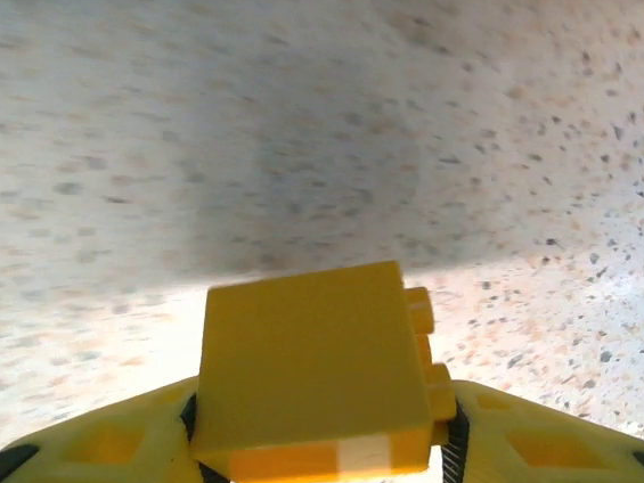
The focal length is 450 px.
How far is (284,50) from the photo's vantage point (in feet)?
0.34

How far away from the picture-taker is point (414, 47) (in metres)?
0.10

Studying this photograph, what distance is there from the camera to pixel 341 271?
0.09 metres

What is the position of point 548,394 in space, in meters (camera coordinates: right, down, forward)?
(0.071, 0.048, 0.137)

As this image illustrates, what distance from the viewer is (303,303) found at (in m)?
0.09

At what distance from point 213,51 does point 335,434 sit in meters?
0.09

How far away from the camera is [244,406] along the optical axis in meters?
0.08

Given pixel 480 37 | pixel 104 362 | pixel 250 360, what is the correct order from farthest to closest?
pixel 104 362 → pixel 480 37 → pixel 250 360

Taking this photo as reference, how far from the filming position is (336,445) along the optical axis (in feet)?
0.24

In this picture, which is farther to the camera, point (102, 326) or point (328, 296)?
point (102, 326)

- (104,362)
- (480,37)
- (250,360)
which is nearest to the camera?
(250,360)

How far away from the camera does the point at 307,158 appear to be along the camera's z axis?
0.11 m

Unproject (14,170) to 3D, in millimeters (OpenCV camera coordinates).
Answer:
(-76, -18, 110)

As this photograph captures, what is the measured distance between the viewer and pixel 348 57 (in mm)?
105

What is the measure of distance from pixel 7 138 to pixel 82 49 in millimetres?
29

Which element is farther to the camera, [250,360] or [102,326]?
[102,326]

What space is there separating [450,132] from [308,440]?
0.08 m

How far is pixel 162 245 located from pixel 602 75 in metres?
0.12

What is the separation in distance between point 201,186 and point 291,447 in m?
0.07

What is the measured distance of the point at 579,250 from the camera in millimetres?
123

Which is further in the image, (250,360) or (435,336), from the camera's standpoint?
(435,336)

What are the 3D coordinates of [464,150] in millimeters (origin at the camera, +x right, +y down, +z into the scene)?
(37, -23, 113)

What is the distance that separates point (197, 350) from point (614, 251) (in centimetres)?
12.2
